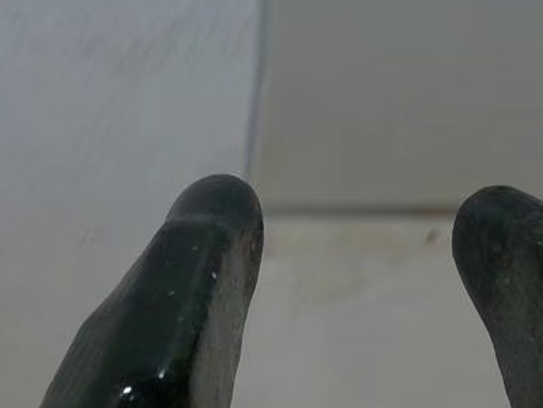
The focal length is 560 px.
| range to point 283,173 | 0.217 metres. |
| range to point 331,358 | 0.271 metres. |
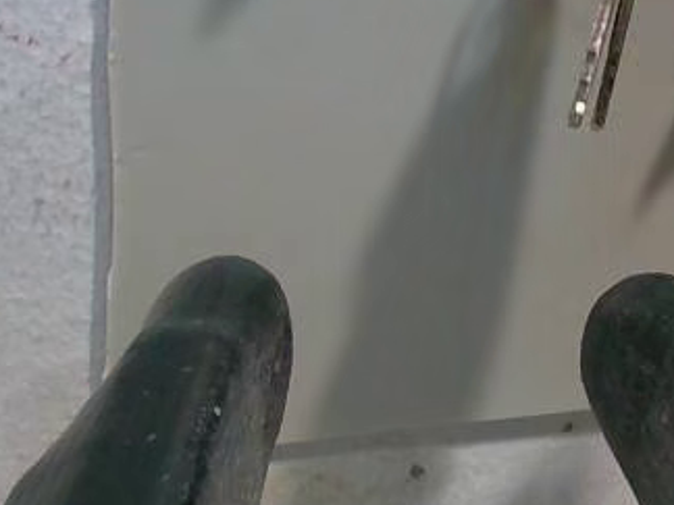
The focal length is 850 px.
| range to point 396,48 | 0.197 metres. |
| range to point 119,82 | 0.182 metres. |
